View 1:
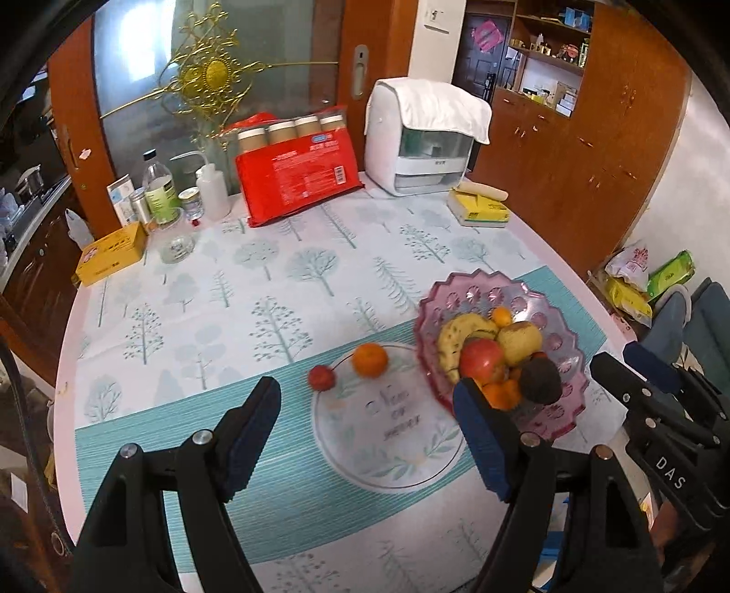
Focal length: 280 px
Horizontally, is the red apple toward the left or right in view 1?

Right.

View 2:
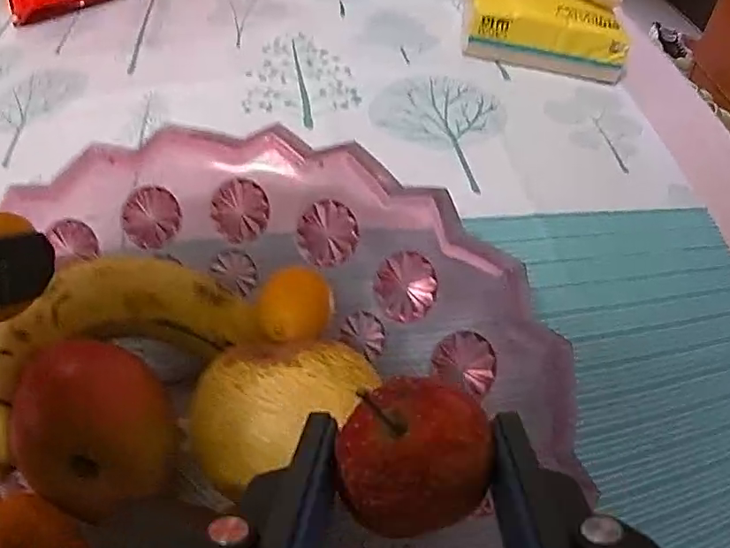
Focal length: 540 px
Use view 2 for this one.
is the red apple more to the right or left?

Left.

